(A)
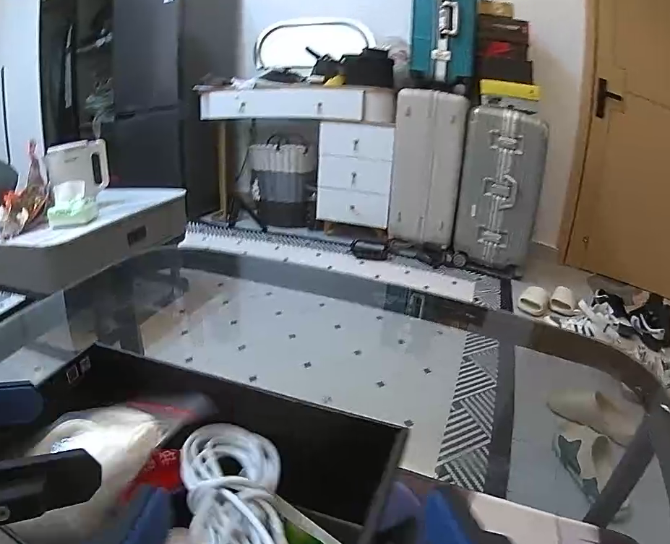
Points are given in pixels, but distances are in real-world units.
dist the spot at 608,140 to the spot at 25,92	3.7 m
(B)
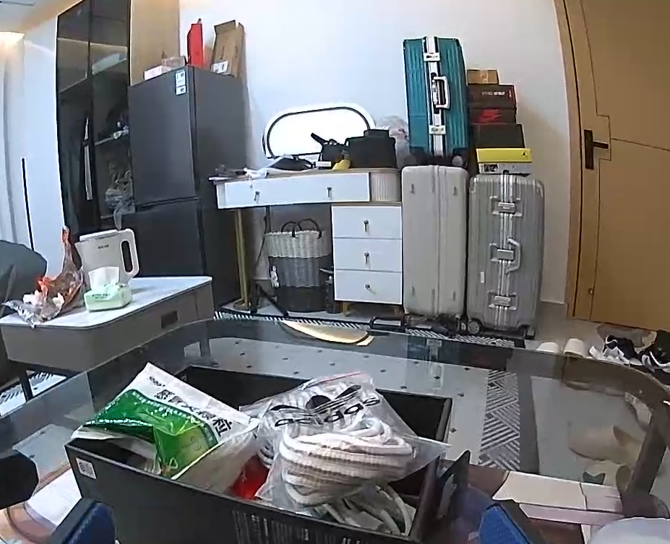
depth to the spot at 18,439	0.3 m
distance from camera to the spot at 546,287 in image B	2.3 m
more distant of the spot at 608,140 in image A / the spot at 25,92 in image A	the spot at 25,92 in image A
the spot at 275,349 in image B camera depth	0.6 m
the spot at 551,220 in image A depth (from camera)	2.2 m
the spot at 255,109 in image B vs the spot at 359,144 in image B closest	the spot at 359,144 in image B
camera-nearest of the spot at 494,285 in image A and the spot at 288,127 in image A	the spot at 494,285 in image A
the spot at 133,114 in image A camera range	2.2 m
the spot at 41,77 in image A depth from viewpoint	2.4 m
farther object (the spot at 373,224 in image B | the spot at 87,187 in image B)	the spot at 87,187 in image B
